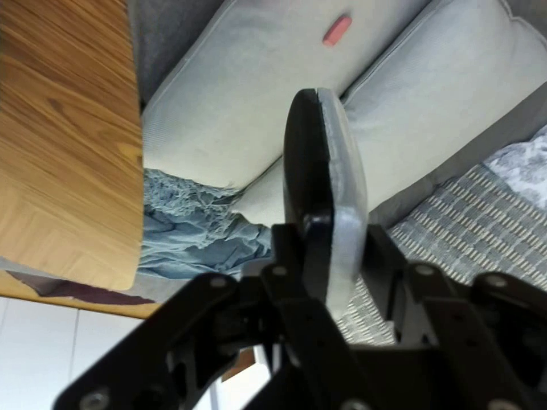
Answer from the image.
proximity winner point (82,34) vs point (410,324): point (410,324)
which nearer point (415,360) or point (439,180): point (415,360)
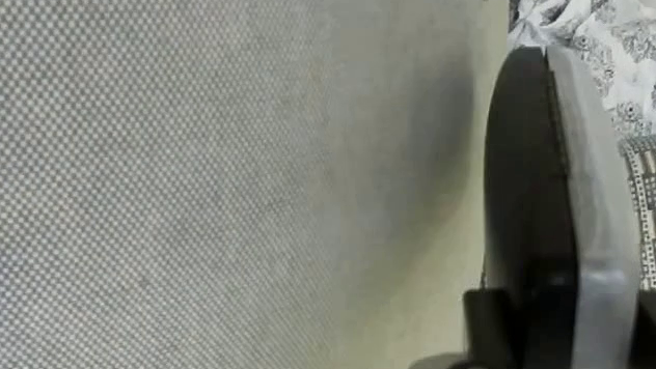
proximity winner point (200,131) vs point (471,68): point (200,131)
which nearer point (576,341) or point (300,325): point (576,341)
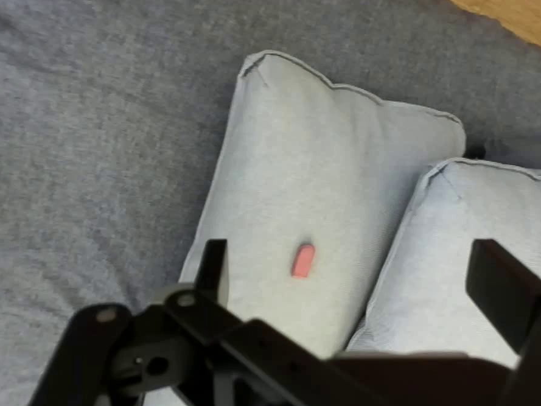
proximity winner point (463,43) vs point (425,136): point (425,136)
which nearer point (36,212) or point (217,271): point (217,271)
